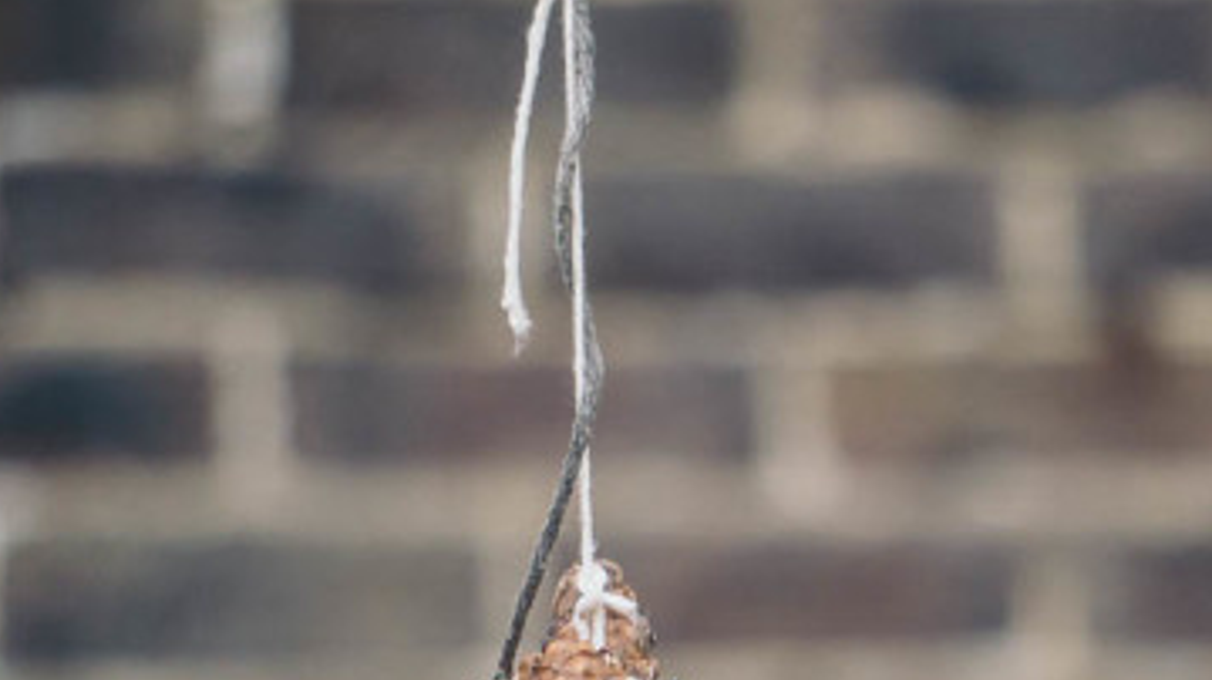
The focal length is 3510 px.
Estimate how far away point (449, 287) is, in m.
1.64
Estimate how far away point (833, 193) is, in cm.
166.4
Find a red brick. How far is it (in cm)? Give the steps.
Location: (233, 600)
Edges: (5, 597), (473, 597)
Size in the image = 473 - 5 = 468 px
Real size ≈ 21.5 cm
Distance from the camera = focal length · real size / size in the image = 3510 · 21.5 / 468 = 161.2 cm
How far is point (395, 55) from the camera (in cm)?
164.6
